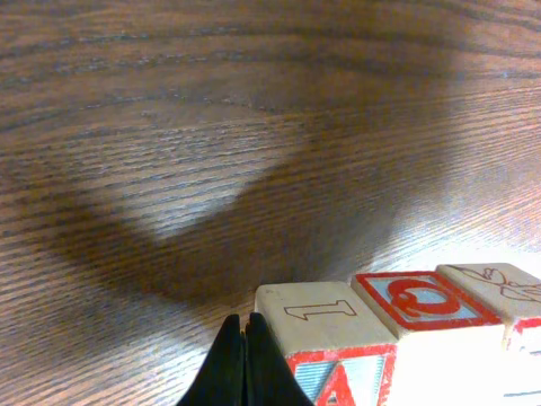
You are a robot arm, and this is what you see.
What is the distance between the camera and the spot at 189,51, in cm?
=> roughly 8.1 centimeters
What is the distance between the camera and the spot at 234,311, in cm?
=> roughly 10.9 centimeters
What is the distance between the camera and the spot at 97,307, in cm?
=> roughly 8.4 centimeters
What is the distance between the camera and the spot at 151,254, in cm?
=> roughly 8.8 centimeters
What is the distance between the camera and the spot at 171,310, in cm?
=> roughly 9.6 centimeters
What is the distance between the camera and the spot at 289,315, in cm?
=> roughly 9.5 centimeters
